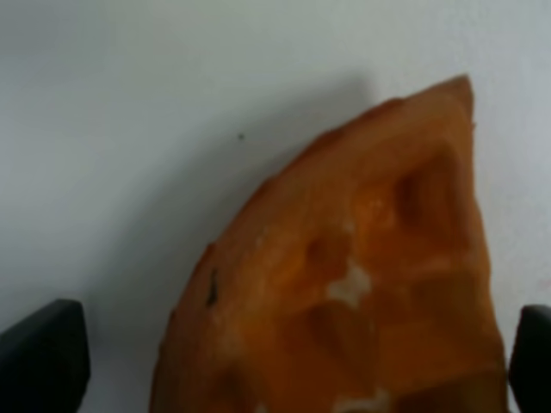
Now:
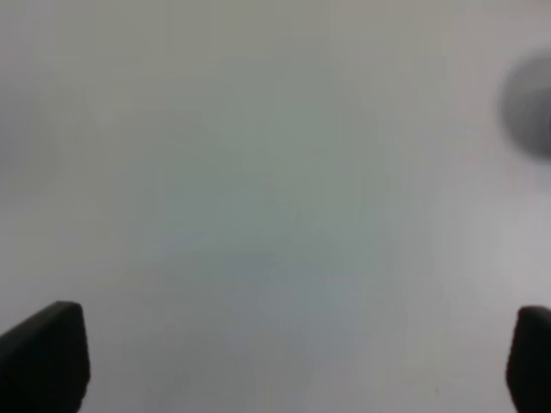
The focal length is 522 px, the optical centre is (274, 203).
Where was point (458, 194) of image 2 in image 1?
out of view
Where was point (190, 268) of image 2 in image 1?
out of view
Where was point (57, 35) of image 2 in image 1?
out of view
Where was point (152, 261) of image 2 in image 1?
out of view
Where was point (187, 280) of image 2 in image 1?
out of view
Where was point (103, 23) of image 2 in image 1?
out of view
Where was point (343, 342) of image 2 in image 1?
out of view
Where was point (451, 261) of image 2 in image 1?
out of view
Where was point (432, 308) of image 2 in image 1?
out of view
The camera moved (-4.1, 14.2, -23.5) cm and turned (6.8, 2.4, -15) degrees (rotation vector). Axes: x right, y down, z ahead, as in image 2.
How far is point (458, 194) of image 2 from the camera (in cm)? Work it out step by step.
In image 1: out of view, so can't triangulate
Estimated depth ≈ 37.0 cm
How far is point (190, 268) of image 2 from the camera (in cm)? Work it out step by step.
In image 1: out of view, so can't triangulate
Estimated depth ≈ 36.0 cm
